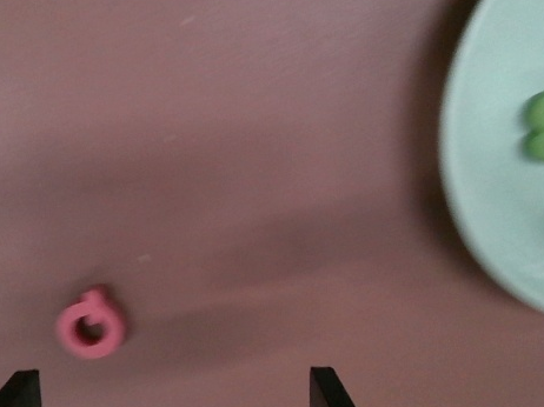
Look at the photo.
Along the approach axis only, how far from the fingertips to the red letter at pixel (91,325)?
7.7 cm ahead.
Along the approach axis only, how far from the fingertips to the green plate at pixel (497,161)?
5.1 cm ahead.
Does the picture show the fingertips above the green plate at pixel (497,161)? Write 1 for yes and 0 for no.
0.
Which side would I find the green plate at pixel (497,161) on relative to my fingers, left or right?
Should be right.
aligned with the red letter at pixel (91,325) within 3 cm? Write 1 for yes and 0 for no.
0
